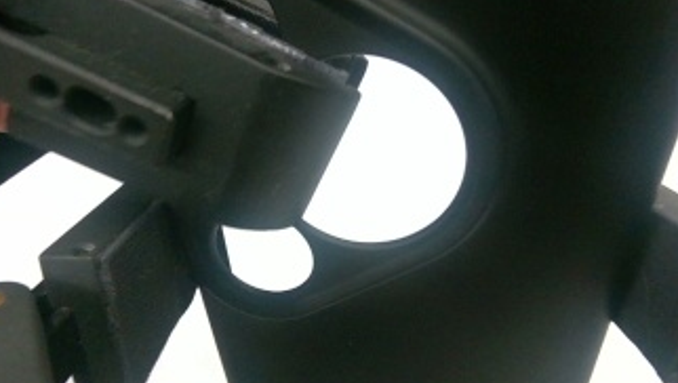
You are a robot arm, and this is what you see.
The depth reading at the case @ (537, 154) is 70mm.
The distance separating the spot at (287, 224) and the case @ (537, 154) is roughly 40mm.
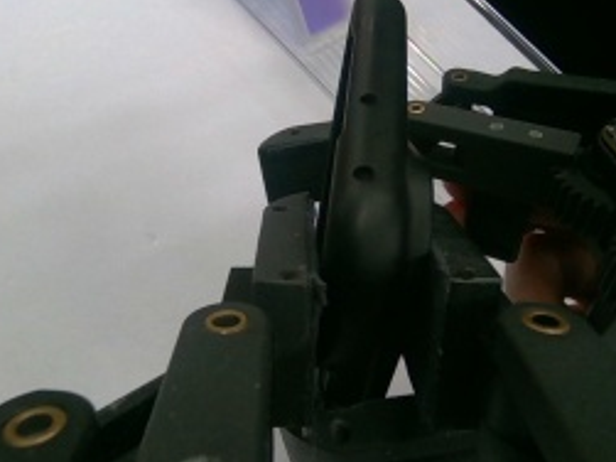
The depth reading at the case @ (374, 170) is 84mm.
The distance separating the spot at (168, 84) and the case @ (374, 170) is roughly 263mm.
